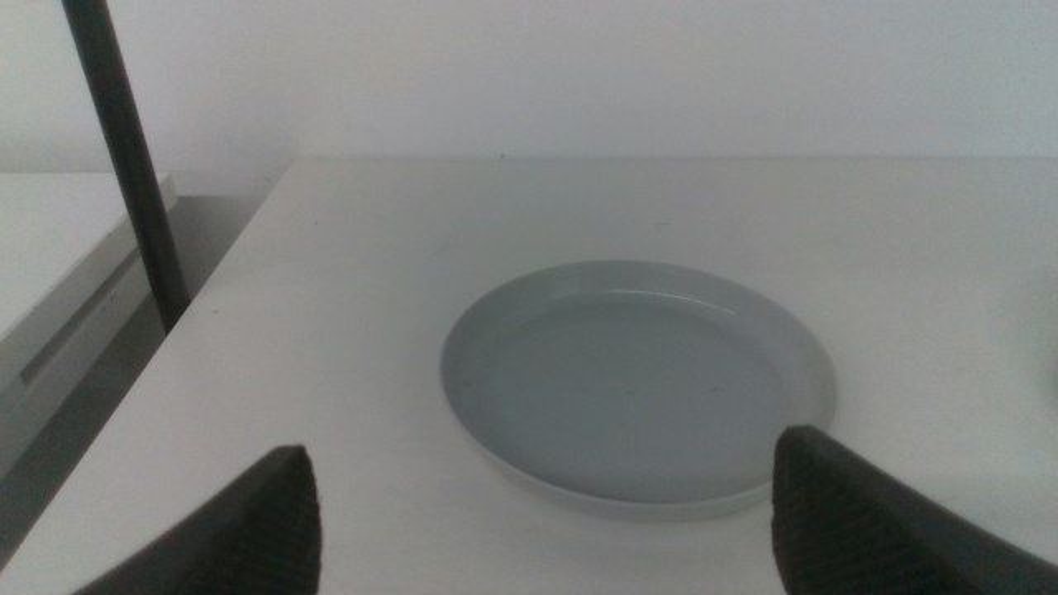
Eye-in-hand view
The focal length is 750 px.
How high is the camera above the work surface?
23.8cm
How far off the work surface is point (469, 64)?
8.3cm
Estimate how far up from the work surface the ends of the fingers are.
14.8cm
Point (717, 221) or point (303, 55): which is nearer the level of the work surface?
Point (717, 221)
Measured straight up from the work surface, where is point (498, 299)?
1.6cm
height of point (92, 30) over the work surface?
15.9cm
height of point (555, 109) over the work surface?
4.6cm
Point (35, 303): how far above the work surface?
0.0cm
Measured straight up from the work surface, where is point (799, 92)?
5.9cm
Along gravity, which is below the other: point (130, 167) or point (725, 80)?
Point (725, 80)
